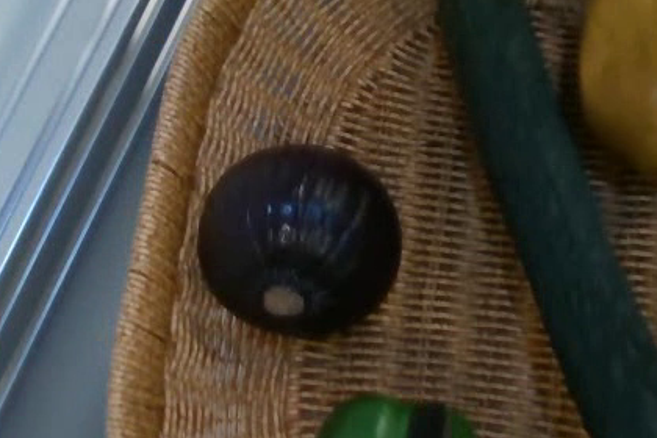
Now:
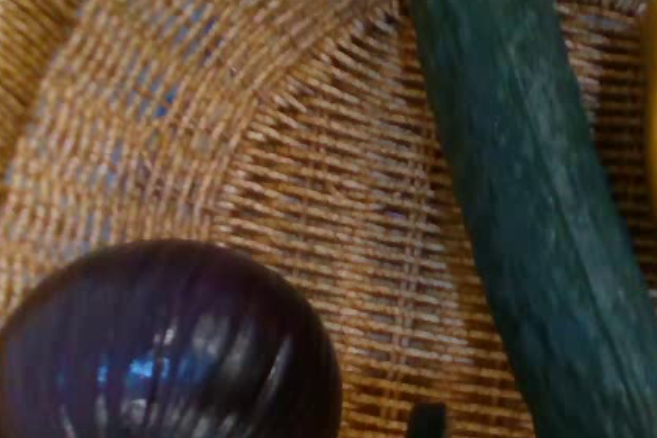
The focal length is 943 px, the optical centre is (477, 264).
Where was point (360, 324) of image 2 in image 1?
[414, 214]
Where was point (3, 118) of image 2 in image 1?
[203, 83]
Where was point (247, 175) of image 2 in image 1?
[342, 129]
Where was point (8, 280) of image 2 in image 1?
[206, 180]
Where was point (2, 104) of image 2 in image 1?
[203, 74]
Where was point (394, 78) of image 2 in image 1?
[432, 64]
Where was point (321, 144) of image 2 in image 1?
[387, 107]
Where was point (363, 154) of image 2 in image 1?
[414, 111]
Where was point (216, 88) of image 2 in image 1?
[321, 76]
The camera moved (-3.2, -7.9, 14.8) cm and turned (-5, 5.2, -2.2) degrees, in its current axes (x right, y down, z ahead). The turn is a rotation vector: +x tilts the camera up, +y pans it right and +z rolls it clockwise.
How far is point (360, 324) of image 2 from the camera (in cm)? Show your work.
Same point in image 1: (414, 214)
Lens distortion: small
Corrected for the turn = (414, 214) rotated by (5, -5.2, 2.2) degrees = (330, 126)
Parallax in y = 126 - 324 = -198 px
Pixels from centre = 126 - 264 = -138 px
Depth = (focal length * move down - pixels from centre * move ahead) / parallax = (943 * (-7.9) - (-138) * 14.8) / (-198) = (-7449.7 - (-2042.4)) / (-198) = -5407.3 / (-198) = 27.3 cm
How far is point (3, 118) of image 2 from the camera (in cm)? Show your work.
Same point in image 1: (203, 83)
Lens distortion: small
Corrected for the turn = (203, 83) rotated by (5, -5.2, 2.2) degrees = (109, -24)
Parallax in y = -24 - 118 = -142 px
Pixels from centre = -24 - 264 = -288 px
Depth = (focal length * move down - pixels from centre * move ahead) / parallax = (943 * (-7.9) - (-288) * 14.8) / (-142) = (-7449.7 - (-4262.4)) / (-142) = -3187.3 / (-142) = 22.4 cm
